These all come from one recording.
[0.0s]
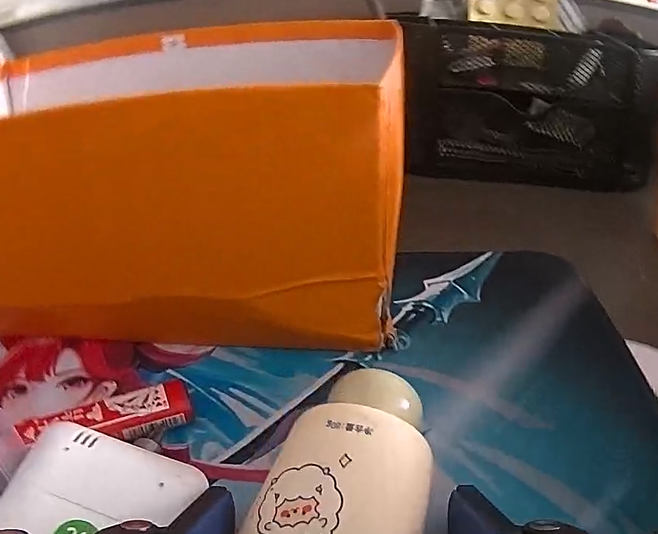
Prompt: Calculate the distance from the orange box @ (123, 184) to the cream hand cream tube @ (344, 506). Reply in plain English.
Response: They're about 5.3 in apart.

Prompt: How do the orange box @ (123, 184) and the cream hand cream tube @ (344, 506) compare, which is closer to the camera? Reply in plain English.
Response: Should be the cream hand cream tube.

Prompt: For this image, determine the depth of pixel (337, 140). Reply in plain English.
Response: It's about 7.2 in away.

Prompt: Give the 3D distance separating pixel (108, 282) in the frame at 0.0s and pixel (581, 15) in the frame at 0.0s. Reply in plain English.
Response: They're about 15.7 in apart.

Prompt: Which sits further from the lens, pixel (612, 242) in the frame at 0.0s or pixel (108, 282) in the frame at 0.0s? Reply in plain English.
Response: Pixel (612, 242) in the frame at 0.0s sits farther back.

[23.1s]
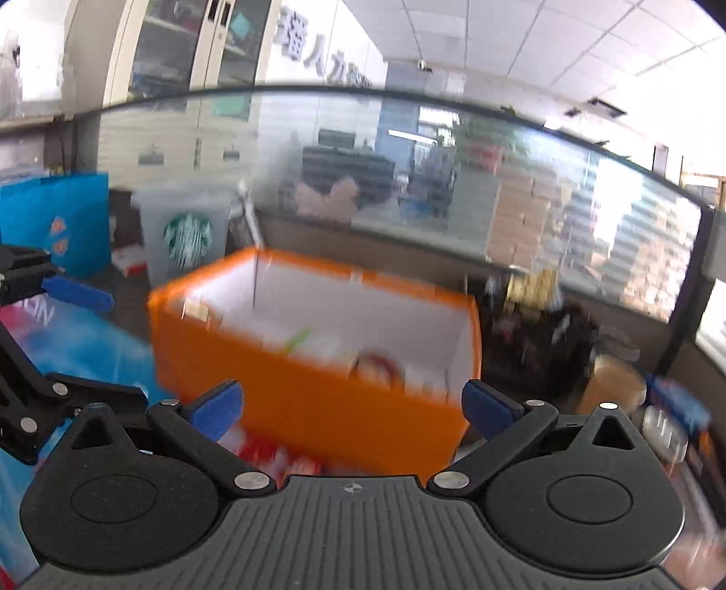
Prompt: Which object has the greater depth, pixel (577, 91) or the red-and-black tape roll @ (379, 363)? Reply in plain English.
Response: Pixel (577, 91).

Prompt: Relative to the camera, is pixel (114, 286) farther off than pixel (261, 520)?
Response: Yes

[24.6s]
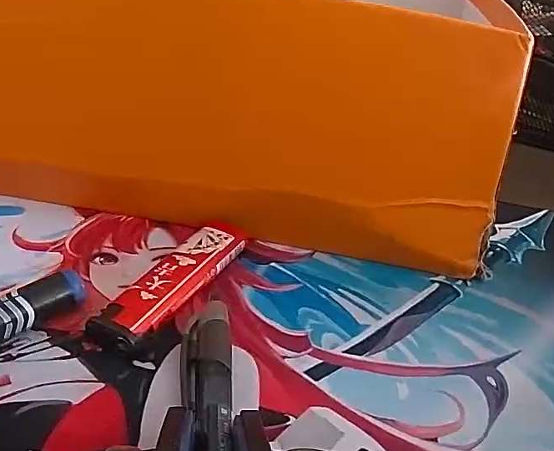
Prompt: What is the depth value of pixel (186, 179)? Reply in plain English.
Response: It's about 9.8 in away.

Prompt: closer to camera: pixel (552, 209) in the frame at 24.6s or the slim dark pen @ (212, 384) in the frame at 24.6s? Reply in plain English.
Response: Going with the slim dark pen @ (212, 384) in the frame at 24.6s.

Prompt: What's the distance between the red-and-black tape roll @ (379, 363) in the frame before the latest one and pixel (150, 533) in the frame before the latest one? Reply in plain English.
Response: Roughly 12.1 in.

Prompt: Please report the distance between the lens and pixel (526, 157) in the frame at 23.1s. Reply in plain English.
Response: Depth: 15.6 in.

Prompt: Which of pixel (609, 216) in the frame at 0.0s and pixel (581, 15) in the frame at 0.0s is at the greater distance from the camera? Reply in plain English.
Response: Pixel (581, 15) in the frame at 0.0s is farther.

